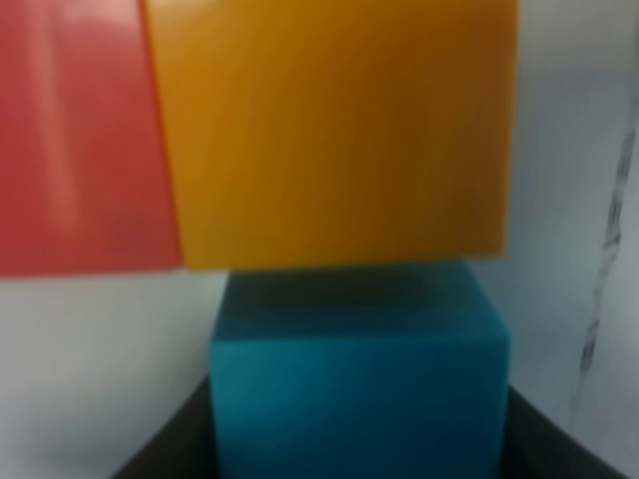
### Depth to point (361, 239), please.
7.8cm.

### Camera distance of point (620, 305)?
11.4cm.

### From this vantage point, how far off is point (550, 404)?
10.8cm.

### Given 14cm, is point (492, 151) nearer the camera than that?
Yep.

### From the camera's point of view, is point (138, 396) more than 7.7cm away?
Yep.

